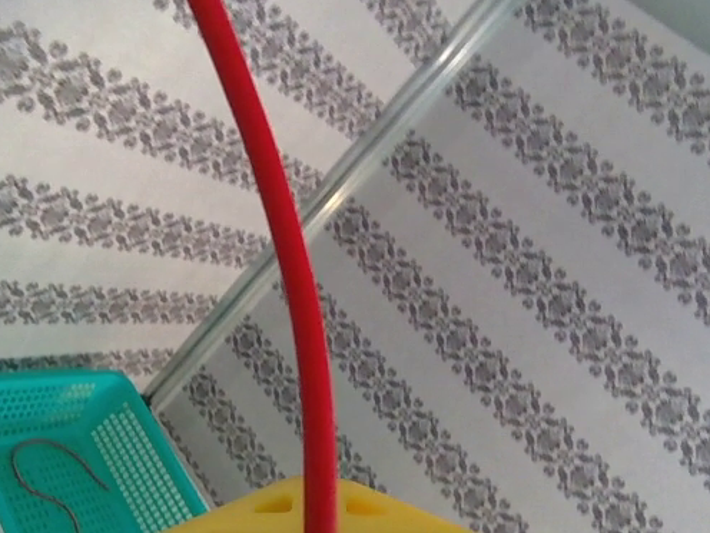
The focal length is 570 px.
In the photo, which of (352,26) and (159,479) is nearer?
(352,26)

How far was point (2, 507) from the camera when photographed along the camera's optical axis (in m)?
0.530

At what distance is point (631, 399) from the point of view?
2.356 ft

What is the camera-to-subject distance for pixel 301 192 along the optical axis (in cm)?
86.6

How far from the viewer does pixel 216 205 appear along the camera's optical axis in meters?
0.752

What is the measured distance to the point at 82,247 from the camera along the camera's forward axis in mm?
633

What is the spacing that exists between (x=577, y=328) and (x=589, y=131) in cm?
25.6

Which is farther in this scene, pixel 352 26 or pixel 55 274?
pixel 352 26

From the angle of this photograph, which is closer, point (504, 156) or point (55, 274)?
point (55, 274)

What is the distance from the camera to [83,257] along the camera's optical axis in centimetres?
64.7

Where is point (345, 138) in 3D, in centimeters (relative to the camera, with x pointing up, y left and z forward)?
(18.7, 1.5, 84.0)

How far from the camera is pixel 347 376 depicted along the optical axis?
0.879 metres

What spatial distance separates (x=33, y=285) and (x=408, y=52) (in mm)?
568

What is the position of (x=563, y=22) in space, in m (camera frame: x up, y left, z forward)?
(0.323, -0.275, 0.783)

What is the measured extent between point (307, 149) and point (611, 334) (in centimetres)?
47.0

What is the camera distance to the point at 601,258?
0.744 m

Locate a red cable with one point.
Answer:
(285, 238)

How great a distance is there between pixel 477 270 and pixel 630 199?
0.683ft
